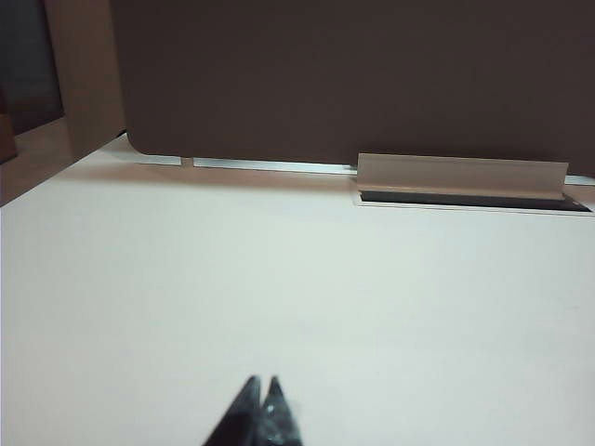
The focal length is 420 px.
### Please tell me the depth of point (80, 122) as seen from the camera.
About 2517mm from the camera.

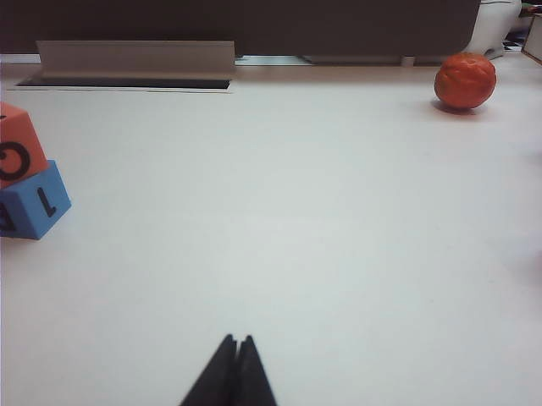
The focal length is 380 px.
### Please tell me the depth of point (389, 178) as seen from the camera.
About 407mm from the camera.

